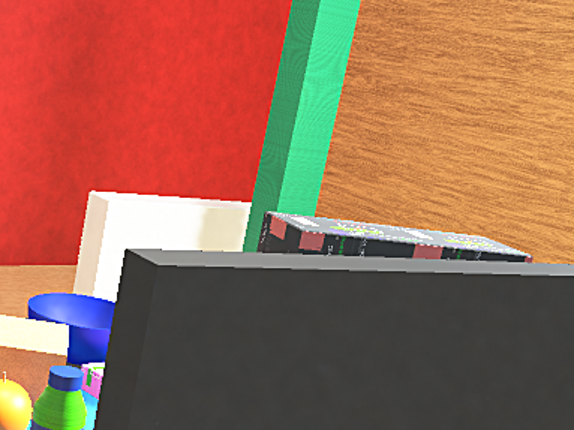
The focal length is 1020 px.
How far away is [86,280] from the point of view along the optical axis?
2482 mm

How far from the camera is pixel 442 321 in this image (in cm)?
40.8

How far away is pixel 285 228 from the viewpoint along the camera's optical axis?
698 millimetres

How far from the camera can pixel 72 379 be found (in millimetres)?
863

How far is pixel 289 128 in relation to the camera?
7.435 ft

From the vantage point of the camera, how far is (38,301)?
1.276 m

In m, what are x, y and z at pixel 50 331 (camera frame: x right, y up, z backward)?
(-0.255, -0.127, -1.086)

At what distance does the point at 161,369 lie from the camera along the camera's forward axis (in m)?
0.325

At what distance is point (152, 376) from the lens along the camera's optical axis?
1.059ft

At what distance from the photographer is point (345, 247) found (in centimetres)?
69.5
